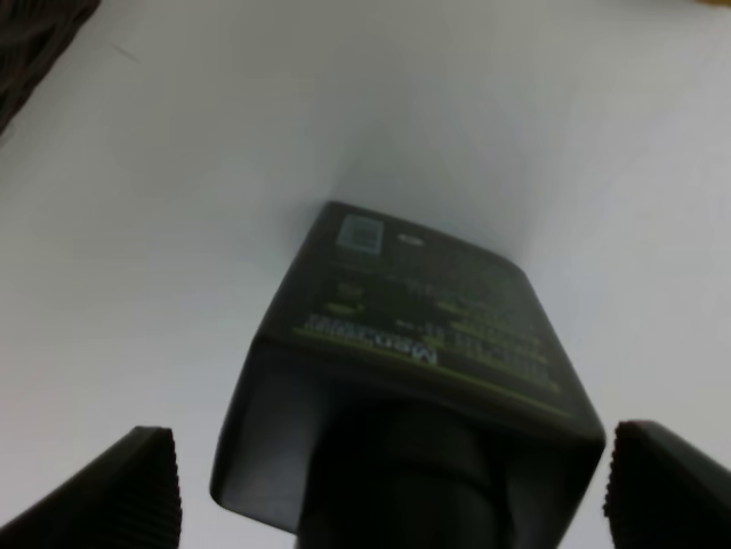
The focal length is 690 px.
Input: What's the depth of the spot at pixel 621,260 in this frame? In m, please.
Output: 0.196 meters, roughly.
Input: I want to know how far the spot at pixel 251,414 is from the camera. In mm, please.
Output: About 103 millimeters.
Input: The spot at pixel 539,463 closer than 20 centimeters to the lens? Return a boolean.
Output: True
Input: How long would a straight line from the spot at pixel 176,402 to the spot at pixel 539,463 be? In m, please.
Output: About 0.141 meters, straight-line.
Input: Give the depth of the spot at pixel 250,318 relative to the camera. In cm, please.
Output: Depth: 20.7 centimeters.
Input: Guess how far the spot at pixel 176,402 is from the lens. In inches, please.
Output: The depth is 8.5 inches.
